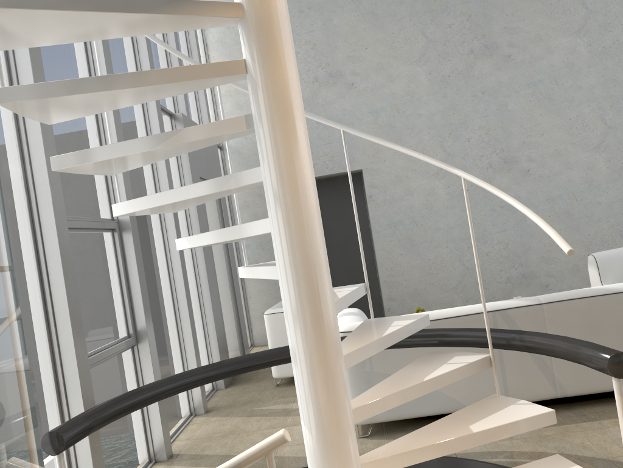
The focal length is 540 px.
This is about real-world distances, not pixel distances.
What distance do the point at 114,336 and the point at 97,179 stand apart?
3.28ft

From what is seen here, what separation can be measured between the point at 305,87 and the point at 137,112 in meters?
3.23

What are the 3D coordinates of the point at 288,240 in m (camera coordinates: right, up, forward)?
(-0.09, -0.02, 1.98)

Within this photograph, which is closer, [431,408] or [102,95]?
[102,95]

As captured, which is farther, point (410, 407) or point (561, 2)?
point (561, 2)

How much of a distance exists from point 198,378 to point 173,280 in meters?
1.75

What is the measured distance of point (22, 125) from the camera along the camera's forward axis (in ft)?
8.73

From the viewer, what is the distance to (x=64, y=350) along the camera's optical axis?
2.66m

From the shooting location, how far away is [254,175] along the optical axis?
6.96ft

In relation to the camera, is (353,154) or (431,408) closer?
(431,408)

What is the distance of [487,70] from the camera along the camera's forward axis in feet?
22.9

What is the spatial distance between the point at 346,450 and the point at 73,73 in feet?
9.09

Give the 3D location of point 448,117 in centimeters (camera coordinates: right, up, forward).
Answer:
(178, 151, 702)

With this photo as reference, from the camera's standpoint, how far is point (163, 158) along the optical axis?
236cm

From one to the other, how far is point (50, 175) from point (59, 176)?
0.28ft

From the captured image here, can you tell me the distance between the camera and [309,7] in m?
7.15

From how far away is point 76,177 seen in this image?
3.19 metres

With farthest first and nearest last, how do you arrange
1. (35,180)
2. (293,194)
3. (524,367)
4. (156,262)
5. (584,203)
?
(584,203)
(156,262)
(524,367)
(35,180)
(293,194)

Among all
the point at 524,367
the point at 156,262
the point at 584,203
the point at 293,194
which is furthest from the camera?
the point at 584,203

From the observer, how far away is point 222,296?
5.81m

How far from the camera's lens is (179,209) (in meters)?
2.69

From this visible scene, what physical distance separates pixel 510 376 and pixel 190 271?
300cm

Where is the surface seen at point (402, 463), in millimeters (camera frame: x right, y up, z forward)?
(359, -905, 2132)
